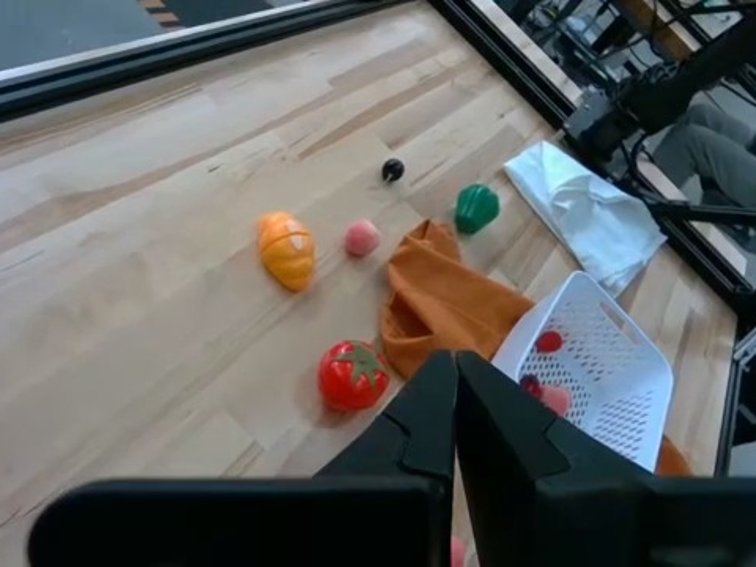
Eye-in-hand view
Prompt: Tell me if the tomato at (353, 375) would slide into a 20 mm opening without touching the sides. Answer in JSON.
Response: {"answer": false}

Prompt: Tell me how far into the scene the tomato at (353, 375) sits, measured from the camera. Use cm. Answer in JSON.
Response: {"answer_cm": 37.5}

